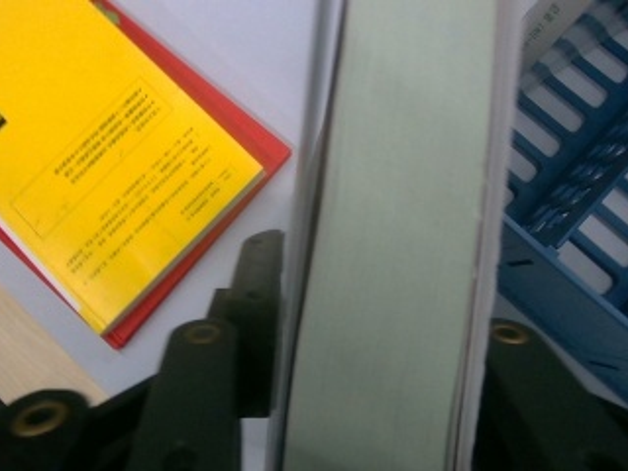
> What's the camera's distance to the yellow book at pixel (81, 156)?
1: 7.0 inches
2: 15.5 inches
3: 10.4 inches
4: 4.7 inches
3: 10.4 inches
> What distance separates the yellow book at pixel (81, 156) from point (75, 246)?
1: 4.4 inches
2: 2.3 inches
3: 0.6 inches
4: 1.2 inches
2: 2.3 inches
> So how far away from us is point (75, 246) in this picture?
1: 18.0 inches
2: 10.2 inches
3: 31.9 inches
2: 10.2 inches
